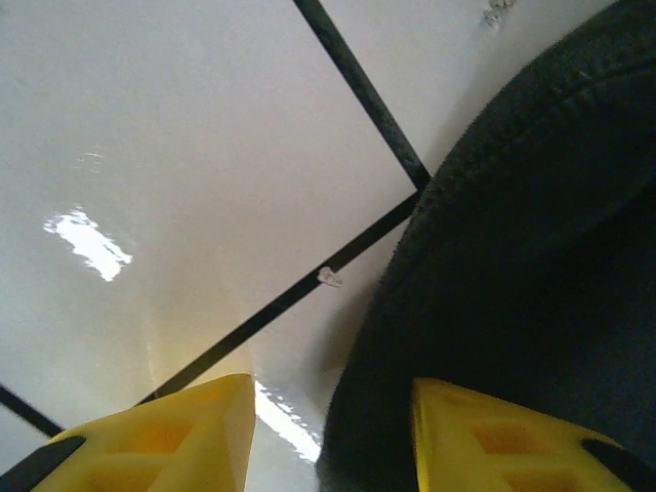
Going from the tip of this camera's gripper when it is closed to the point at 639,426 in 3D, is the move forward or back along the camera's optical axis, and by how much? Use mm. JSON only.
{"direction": "forward", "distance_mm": 23}

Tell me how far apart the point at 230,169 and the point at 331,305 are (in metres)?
0.038

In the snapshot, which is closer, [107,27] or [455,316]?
[107,27]

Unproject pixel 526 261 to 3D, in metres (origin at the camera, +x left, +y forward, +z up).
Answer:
(-0.047, 0.094, -0.003)

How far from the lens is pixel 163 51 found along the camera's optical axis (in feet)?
0.242

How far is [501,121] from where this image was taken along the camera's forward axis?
0.273 feet

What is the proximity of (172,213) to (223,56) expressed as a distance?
0.032 metres

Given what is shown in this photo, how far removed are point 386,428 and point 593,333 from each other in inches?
2.35

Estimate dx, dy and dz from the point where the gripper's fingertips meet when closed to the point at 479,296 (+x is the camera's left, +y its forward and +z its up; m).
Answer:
(-0.034, 0.000, 0.023)

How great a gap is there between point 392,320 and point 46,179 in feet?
0.250

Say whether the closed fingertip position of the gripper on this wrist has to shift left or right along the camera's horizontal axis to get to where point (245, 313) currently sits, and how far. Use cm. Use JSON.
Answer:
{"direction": "left", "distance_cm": 2.0}

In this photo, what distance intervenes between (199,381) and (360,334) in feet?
0.131

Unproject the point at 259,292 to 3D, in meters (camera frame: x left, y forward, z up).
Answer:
(0.015, 0.091, -0.010)

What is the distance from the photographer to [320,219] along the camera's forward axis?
88mm

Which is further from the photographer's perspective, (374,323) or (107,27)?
(374,323)

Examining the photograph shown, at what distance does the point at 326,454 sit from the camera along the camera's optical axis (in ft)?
0.340

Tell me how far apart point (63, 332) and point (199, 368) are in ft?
0.099

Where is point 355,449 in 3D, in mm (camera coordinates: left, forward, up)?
(-7, 103, -51)

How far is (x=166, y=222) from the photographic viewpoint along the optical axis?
83 millimetres

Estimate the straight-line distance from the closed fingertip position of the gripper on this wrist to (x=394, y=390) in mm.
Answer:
16

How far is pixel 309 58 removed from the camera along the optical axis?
0.255 ft

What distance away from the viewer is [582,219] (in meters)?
0.091

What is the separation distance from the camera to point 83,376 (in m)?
0.091

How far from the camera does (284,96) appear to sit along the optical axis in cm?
7.9
